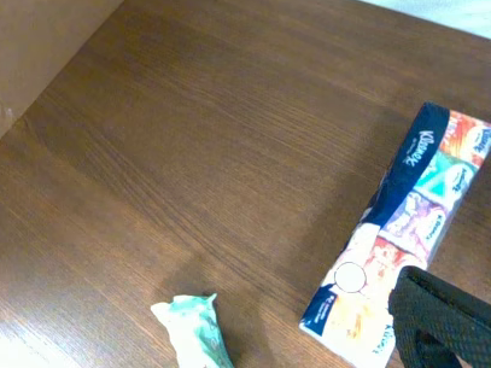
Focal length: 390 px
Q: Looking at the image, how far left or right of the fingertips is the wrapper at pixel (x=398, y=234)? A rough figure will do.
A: right by 7 inches
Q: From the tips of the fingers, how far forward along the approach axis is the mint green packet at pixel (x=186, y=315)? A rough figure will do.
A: 8 inches
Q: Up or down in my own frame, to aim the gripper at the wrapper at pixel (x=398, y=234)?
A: down
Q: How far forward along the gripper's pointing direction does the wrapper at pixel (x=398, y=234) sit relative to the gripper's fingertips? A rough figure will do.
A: 9 inches
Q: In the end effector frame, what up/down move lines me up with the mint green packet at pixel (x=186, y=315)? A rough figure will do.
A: down by 9 inches
